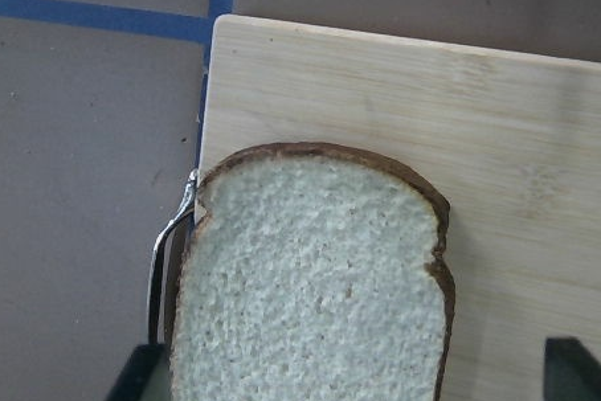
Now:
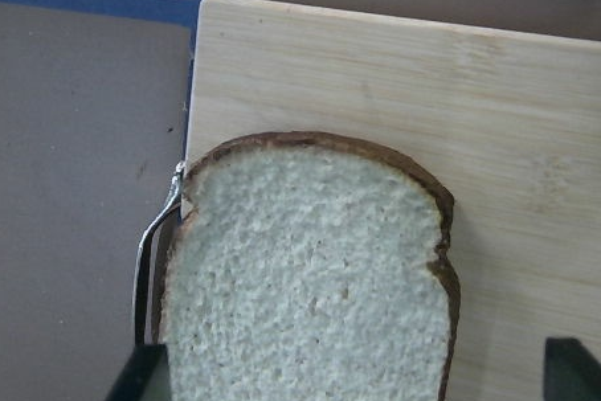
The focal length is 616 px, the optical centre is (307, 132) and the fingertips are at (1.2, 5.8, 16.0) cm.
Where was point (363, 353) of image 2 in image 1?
[365, 348]
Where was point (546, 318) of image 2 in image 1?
[534, 316]
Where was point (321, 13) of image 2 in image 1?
[327, 33]
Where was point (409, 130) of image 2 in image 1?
[409, 141]
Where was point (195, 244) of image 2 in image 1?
[208, 246]
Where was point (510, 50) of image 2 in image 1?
[501, 69]
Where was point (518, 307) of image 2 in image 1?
[508, 306]
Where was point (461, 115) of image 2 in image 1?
[456, 128]
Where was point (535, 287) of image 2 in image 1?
[524, 287]
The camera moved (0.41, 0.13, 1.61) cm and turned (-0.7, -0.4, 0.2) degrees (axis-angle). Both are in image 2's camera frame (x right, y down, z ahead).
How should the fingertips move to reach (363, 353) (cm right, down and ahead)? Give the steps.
In image 1: (365, 348)
Lens distortion: small
Without the rotation = (365, 348) rotated by (0.7, 0.4, -0.2) degrees = (370, 340)
Shift in y = 340 - 353 = -13 px
Pixels from centre = 340 - 132 = 208 px
Depth = (focal length * move down - pixels from centre * move ahead) / shift = (616 * 0.13 - 208 * 1.61) / (-13) = (80.08 - 334.88) / (-13) = -254.8 / (-13) = 19.6 cm
Right of the camera = (x - centre x) * depth / focal length = (363 - 307) * 19.6 / 616 = 1.8 cm
Down from the camera = (y - centre y) * depth / focal length = (353 - 132) * 19.6 / 616 = 7.0 cm
Offset = (right, down, depth) - fingertips = (1.8, 7.0, 19.6) - (1.2, 5.8, 16.0) = (0.6, 1.2, 3.6) cm
Between the fingers? no
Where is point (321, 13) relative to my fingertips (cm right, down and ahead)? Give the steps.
In image 1: (327, 33)
Lens distortion: small
Without the rotation = (327, 33) rotated by (0.7, 0.4, -0.2) degrees = (331, 25)
Shift in y = 25 - 13 = 12 px
Pixels from centre = 25 - 132 = -107 px
Depth = (focal length * move down - pixels from centre * move ahead) / shift = (616 * 0.13 - (-107) * 1.61) / 12 = (80.08 - (-172.27)) / 12 = 252.35 / 12 = 21.0 cm
Right of the camera = (x - centre x) * depth / focal length = (321 - 307) * 21.0 / 616 = 0.5 cm
Down from the camera = (y - centre y) * depth / focal length = (13 - 132) * 21.0 / 616 = -4.1 cm
Offset = (right, down, depth) - fingertips = (0.5, -4.1, 21.0) - (1.2, 5.8, 16.0) = (-0.7, -9.9, 5.0) cm
Between the fingers? no
